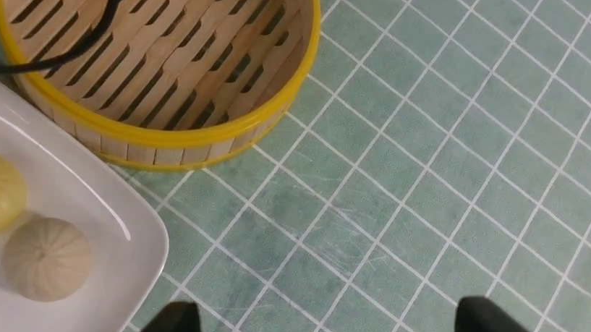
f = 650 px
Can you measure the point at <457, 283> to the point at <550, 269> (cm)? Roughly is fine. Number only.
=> 8
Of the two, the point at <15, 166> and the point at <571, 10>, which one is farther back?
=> point at <571, 10>
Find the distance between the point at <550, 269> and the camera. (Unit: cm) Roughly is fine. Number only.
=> 53
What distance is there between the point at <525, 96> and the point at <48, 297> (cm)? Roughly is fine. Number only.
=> 42
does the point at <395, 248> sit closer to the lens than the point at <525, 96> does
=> Yes.
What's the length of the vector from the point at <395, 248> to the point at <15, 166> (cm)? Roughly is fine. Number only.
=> 28
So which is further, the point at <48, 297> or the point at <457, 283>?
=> point at <457, 283>
